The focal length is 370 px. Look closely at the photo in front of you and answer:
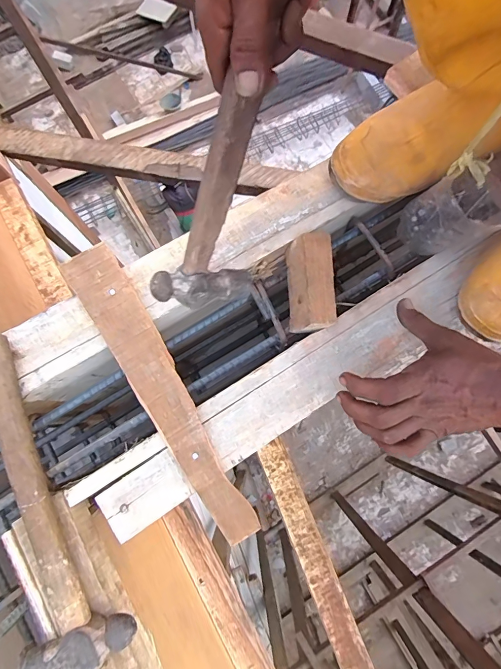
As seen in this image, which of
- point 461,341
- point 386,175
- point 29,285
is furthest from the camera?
point 29,285

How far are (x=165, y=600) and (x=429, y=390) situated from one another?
0.517 metres

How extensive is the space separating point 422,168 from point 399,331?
173 millimetres

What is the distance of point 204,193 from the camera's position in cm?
30.1

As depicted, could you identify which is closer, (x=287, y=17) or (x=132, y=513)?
(x=287, y=17)

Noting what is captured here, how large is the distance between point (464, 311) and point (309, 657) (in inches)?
72.49

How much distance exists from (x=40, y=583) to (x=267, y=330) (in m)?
0.459

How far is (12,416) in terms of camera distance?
362 millimetres

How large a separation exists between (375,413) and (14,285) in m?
0.680

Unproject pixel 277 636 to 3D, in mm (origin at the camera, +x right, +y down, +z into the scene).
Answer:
(98, 1091, 1346)

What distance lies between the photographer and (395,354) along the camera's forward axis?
1.315ft

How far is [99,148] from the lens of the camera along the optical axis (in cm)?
85.5

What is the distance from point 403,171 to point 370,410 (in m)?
0.257

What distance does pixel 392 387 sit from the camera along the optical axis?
322mm

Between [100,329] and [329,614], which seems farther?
[329,614]

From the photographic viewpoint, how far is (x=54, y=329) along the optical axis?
1.329ft

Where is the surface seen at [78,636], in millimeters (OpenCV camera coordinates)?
(-151, 264, 326)

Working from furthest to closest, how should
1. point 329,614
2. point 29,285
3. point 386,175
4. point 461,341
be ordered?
point 29,285
point 329,614
point 386,175
point 461,341

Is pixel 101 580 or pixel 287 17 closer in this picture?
pixel 287 17

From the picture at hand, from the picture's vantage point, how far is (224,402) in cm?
39.6

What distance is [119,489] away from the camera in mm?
380

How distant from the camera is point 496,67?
0.308 meters

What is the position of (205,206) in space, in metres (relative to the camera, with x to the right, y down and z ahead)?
(-0.037, -0.105, 0.306)
